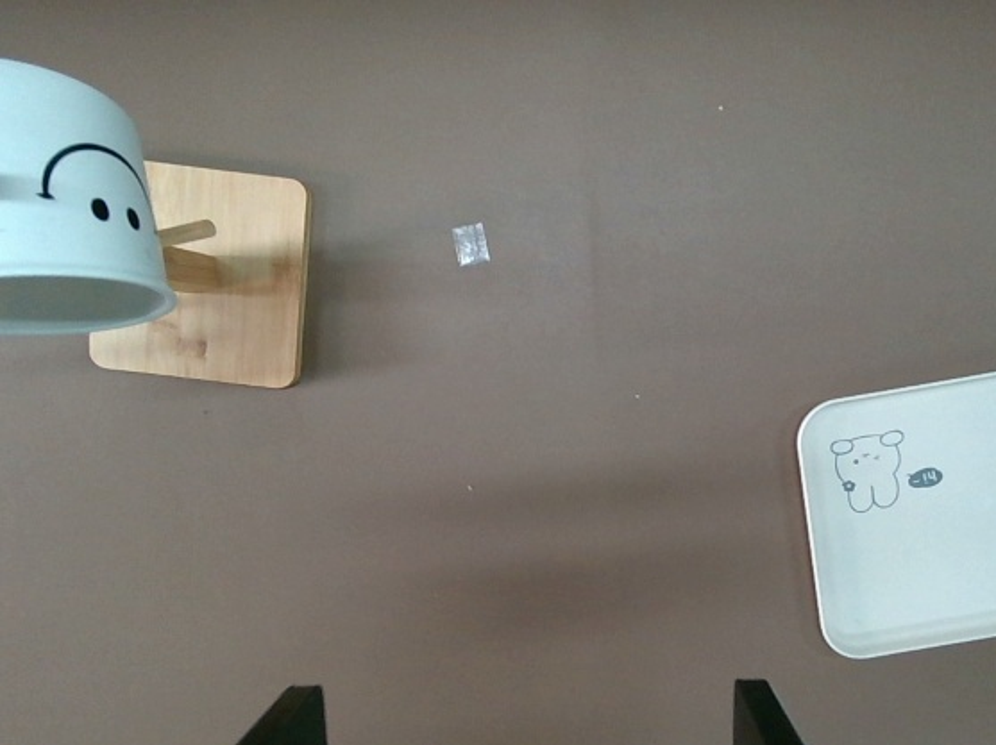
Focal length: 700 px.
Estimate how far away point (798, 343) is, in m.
0.55
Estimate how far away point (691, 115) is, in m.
0.53
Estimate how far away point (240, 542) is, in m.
0.57
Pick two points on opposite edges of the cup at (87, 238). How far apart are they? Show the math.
Actual span: about 11.3 cm
Endpoints: (87, 86), (87, 331)
Apparent span = 331 - 86 = 245 px
